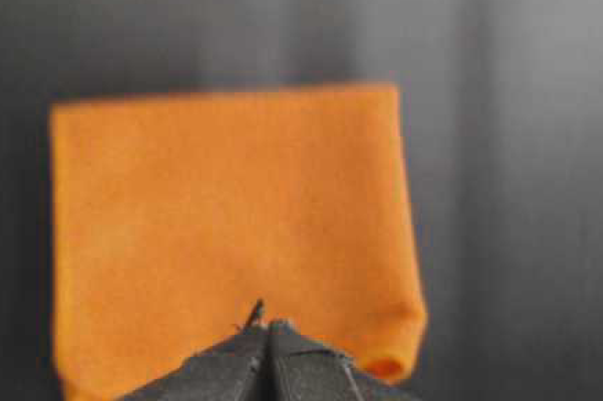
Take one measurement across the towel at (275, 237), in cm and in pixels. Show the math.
Physical span ≈ 16.0 cm
Edges: (54, 262), (411, 222)
Span in pixels = √((411 - 54)² + (262 - 222)²) = 359 px
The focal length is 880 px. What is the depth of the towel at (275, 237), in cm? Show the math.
Depth = focal length × physical span / span in pixels = 880 × 16.0 / 359 = 39.2 cm
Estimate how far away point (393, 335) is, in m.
0.374
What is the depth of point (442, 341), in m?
0.391
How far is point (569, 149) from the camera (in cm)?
40.9
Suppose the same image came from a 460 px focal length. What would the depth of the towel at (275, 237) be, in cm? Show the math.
Depth = focal length × physical span / span in pixels = 460 × 16.0 / 359 = 20.5 cm
